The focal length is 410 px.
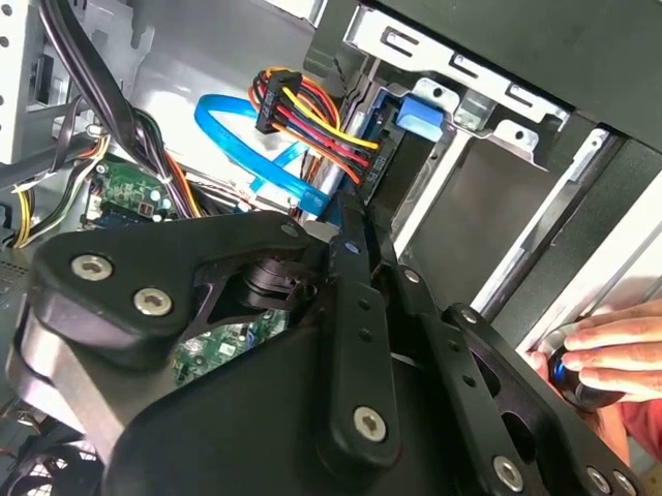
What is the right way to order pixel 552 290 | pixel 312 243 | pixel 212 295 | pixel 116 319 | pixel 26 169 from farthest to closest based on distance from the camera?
pixel 26 169
pixel 552 290
pixel 312 243
pixel 212 295
pixel 116 319

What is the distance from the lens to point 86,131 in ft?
0.850

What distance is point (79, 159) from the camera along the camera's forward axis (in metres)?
0.301

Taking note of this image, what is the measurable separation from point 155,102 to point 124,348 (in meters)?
0.281

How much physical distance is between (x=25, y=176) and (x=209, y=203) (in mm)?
98

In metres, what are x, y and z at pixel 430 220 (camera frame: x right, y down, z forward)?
(0.079, -0.020, 0.321)

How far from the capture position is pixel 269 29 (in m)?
0.280

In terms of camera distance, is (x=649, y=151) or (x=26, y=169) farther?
(x=26, y=169)

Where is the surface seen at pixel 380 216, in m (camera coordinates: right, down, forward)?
(0.020, -0.011, 0.159)

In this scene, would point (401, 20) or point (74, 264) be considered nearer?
point (74, 264)

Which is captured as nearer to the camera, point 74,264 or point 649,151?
point 74,264

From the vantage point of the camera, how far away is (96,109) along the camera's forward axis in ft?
0.609

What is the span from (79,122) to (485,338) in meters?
0.261

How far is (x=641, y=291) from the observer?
37.5 centimetres

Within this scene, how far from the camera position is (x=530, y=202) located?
0.185 m

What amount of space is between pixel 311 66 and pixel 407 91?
0.037 metres

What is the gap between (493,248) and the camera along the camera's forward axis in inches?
8.18

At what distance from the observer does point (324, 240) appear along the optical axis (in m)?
0.122

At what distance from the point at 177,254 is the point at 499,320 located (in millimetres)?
139

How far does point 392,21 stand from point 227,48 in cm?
19.2

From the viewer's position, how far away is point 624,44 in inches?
5.03

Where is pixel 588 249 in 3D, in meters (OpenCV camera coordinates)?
(0.100, 0.001, 0.157)

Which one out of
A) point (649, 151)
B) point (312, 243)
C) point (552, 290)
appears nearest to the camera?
point (312, 243)
